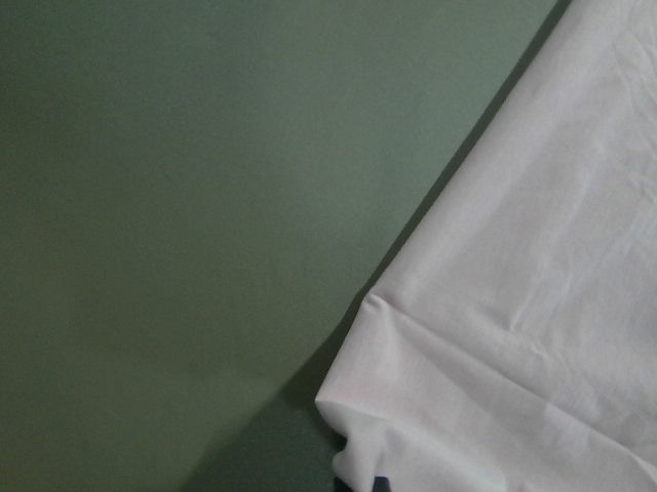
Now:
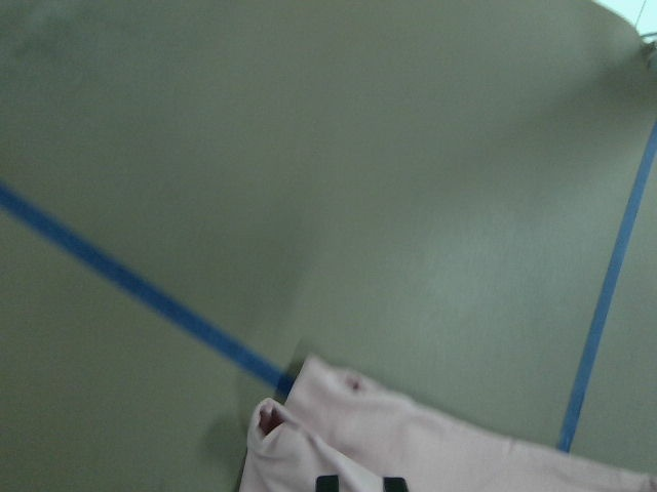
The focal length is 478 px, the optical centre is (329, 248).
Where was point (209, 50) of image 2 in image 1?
out of view
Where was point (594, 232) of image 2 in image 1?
out of view
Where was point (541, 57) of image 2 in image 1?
out of view
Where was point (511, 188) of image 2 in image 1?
out of view
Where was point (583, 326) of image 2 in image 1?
out of view
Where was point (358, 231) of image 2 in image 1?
out of view
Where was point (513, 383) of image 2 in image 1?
out of view
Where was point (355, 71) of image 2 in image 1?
out of view
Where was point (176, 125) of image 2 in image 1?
out of view
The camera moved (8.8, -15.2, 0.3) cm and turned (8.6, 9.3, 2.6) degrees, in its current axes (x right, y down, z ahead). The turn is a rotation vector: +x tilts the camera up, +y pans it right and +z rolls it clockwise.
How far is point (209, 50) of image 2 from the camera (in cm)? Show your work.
In image 1: out of view, so can't triangulate
Depth ≈ 29.1 cm
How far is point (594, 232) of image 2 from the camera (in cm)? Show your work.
In image 1: out of view, so can't triangulate
Depth ≈ 34.3 cm
